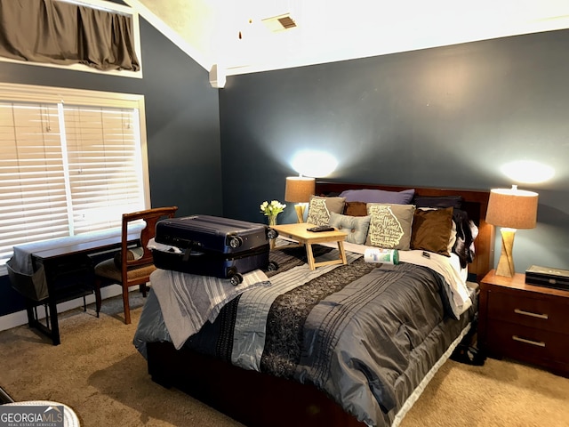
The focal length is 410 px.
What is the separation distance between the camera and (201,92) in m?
4.71

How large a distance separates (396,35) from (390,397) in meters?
2.89

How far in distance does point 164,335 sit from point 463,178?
254cm

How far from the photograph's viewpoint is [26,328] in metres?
3.39

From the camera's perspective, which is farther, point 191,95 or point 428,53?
point 191,95

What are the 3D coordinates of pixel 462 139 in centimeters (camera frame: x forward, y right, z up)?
(326, 143, 59)

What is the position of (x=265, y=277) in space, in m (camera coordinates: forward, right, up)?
(2.33, -0.11, -0.36)

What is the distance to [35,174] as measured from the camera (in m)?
3.49

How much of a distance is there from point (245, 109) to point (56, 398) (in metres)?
3.33

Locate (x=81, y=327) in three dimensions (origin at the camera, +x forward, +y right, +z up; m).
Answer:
(3.38, -1.69, -0.95)

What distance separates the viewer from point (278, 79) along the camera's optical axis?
171 inches

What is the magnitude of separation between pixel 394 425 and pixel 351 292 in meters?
0.66

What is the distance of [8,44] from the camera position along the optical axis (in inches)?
124

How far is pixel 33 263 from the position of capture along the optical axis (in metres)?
3.05

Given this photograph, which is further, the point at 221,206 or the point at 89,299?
the point at 221,206

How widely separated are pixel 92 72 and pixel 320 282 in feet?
9.63

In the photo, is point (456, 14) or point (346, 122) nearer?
point (456, 14)

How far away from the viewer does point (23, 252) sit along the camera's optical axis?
312 centimetres

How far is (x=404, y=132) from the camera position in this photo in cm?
356

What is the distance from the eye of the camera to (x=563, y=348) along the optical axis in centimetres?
256

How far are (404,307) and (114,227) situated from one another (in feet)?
10.1

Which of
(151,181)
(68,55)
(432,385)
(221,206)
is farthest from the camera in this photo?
(221,206)

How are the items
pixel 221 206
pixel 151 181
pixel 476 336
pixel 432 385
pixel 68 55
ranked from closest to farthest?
1. pixel 432 385
2. pixel 476 336
3. pixel 68 55
4. pixel 151 181
5. pixel 221 206
